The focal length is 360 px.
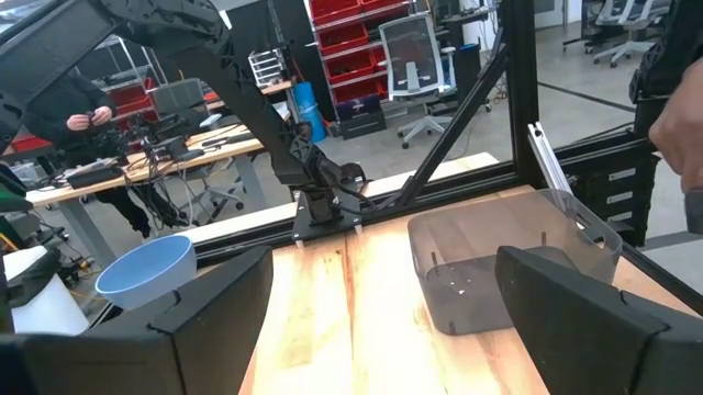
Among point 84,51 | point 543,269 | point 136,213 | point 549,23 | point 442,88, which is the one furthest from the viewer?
point 549,23

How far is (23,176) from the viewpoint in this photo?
2.05 m

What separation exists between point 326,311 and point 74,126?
97.70 inches

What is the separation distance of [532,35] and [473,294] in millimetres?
394

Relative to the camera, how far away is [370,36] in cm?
360.7

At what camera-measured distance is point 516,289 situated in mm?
96

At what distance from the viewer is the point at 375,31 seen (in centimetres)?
360.3

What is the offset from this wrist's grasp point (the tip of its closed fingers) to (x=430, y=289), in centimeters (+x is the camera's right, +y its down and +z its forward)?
(6.6, 7.0, 24.9)

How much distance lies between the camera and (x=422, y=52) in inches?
121.25

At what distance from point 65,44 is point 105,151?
7.326ft

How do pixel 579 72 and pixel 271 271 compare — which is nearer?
pixel 271 271

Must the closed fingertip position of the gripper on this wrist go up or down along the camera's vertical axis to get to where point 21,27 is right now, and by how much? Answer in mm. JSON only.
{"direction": "up", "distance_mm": 160}

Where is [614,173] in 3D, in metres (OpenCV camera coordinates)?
(0.444, -0.046, 0.600)

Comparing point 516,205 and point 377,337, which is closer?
point 377,337

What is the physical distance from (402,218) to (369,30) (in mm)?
3491

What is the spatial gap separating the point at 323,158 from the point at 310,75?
355.0cm

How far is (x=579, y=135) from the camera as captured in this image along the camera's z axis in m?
2.62

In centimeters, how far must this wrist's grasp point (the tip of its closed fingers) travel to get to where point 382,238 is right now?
47.4

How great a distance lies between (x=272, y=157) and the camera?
57.6 cm

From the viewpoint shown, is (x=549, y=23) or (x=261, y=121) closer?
(x=261, y=121)

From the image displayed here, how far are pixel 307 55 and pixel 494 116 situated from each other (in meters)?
2.03

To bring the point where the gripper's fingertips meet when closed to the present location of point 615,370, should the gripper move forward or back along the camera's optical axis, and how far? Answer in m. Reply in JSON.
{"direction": "back", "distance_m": 0.045}

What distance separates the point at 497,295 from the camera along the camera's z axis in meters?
0.35

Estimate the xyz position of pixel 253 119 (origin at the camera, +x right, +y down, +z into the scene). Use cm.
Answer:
(-15.0, -12.1, 52.5)

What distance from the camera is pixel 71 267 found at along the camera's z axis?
8.357 feet

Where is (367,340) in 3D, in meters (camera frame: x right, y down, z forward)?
(0.015, 0.158, 0.401)

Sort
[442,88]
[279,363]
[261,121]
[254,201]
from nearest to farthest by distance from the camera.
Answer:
[279,363]
[261,121]
[254,201]
[442,88]
